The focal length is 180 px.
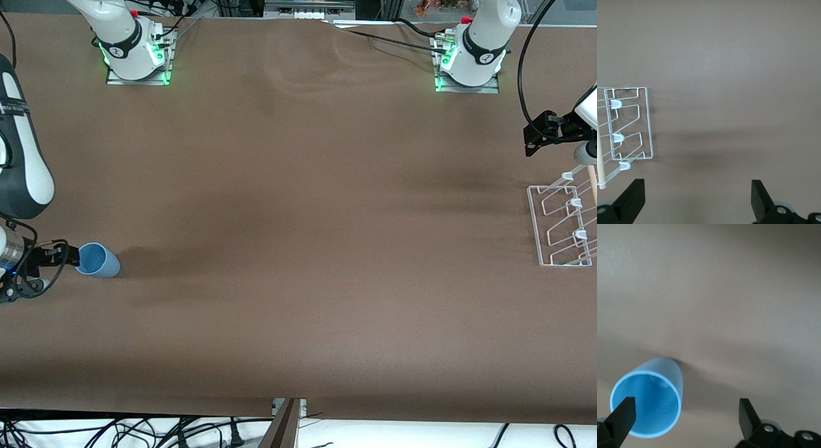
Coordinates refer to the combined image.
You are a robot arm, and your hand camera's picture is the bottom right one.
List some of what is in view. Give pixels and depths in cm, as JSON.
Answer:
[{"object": "cup", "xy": [647, 398], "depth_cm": 26.1}]

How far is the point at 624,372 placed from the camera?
0.29m

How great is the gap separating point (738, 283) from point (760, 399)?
195 millimetres

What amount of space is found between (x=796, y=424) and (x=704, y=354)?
0.666 ft

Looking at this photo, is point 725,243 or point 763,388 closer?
point 725,243

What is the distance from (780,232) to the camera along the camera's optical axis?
0.27m

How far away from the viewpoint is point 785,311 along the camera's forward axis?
0.944 feet

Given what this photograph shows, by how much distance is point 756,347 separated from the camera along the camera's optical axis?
29.4 cm

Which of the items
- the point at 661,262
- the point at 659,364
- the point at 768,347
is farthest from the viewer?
the point at 768,347

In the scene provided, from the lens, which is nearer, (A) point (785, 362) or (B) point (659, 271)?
(B) point (659, 271)

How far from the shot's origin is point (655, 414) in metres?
0.24

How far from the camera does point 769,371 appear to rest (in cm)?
30.2

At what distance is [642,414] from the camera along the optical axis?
234 millimetres

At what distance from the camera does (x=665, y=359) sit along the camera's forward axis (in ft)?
0.91

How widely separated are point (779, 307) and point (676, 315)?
162 millimetres

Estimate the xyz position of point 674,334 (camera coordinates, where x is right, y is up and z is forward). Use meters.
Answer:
(-0.055, 0.003, 0.286)

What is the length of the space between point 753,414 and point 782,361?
199 mm

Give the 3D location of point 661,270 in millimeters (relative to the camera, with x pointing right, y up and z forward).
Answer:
(-72, 99, 270)
